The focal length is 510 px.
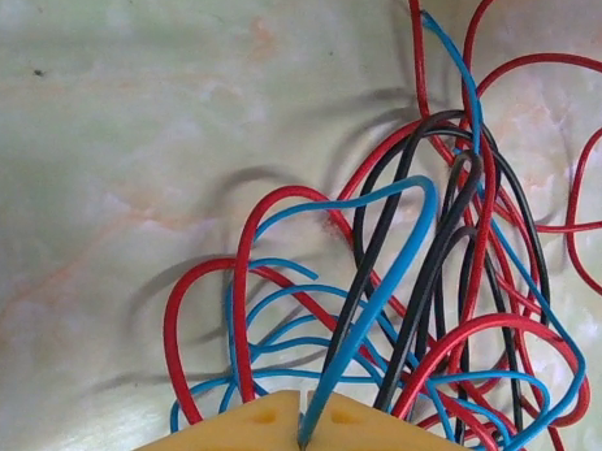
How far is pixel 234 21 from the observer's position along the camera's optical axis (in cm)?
15.2

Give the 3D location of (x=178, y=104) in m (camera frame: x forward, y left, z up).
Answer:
(0.141, 0.034, 0.033)

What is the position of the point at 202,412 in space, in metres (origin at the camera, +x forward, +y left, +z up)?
(0.139, 0.027, -0.051)

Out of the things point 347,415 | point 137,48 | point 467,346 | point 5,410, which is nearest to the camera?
point 347,415

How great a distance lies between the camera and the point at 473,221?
0.20 m

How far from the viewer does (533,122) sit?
9.35 inches

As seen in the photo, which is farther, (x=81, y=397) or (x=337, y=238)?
(x=337, y=238)

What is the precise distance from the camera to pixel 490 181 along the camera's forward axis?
18.7 cm

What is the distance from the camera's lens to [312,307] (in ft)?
0.49

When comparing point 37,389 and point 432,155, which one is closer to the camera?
point 37,389

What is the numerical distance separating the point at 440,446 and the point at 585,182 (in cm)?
23.7

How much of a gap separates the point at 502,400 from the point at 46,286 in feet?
0.59

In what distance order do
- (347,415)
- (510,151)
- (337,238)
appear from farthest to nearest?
(510,151)
(337,238)
(347,415)

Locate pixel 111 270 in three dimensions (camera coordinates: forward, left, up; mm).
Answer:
(128, 48, -11)

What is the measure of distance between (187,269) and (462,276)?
110mm

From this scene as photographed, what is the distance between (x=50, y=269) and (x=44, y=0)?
6.5cm

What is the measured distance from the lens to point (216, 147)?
14.6cm

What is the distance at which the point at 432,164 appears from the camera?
0.645 ft

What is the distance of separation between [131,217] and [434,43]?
13.8 cm

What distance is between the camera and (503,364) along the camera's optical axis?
0.21 m

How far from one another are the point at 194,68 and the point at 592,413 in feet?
0.80

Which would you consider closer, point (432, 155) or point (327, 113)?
point (327, 113)

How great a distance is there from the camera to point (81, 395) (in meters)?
0.12
